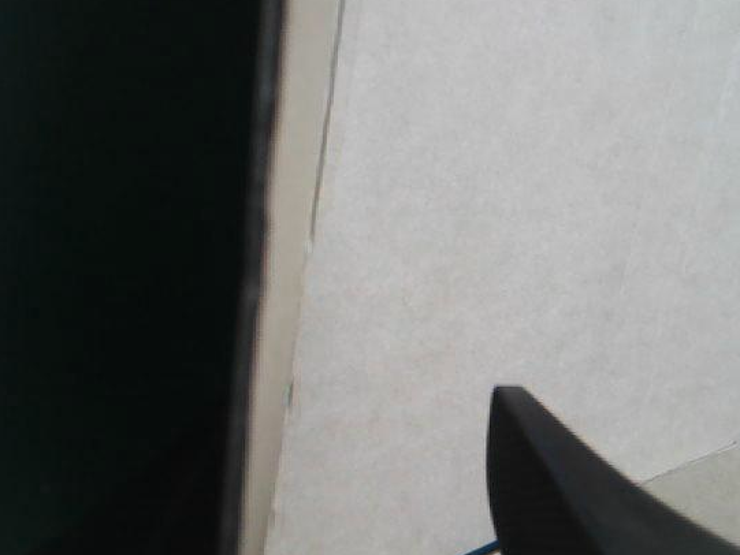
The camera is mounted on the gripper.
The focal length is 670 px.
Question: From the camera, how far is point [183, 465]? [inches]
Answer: about 3.6 inches

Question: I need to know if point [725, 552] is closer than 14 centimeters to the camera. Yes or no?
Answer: yes

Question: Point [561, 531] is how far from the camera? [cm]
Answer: about 8.4 centimeters

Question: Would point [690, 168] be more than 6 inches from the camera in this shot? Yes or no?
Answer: yes

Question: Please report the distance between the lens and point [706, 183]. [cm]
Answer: about 29.7 centimeters

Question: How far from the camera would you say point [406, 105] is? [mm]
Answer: about 185 millimeters

